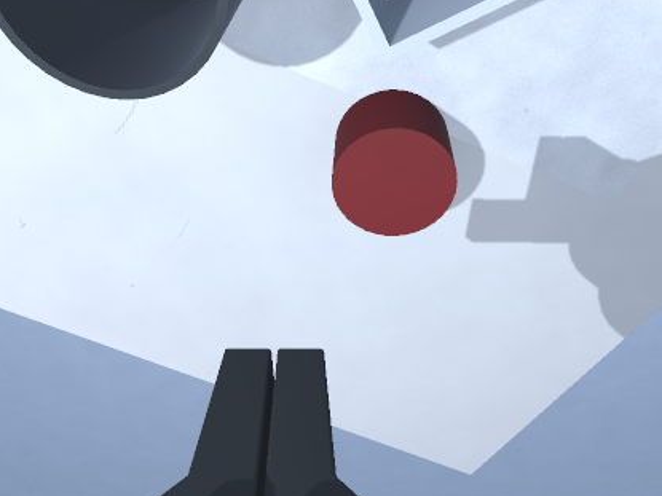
For this image, is the camera closer to the point at x=19, y=142 or not, when compared with the cylinder seen at x=393, y=163?
Answer: nope
In this picture, how far from the camera is the point at x=391, y=93? Answer in cm.
Answer: Around 28.1 cm.
How far away from the viewer does the point at x=185, y=461 sit? Answer in cm.
Answer: Maybe 156.0 cm.
How far away does the point at x=69, y=102 sit from the point where this was shot? Answer in cm.
Answer: Its depth is about 29.6 cm.
What's the camera's distance to the point at x=126, y=11? Answer in cm.
Answer: Looks like 23.1 cm.
Give me the range from the camera to the point at x=557, y=109. Answer in cm.
Answer: 28.6 cm from the camera.
Give me the depth of the point at x=189, y=455. Answer in cm.
Answer: 154.4 cm.
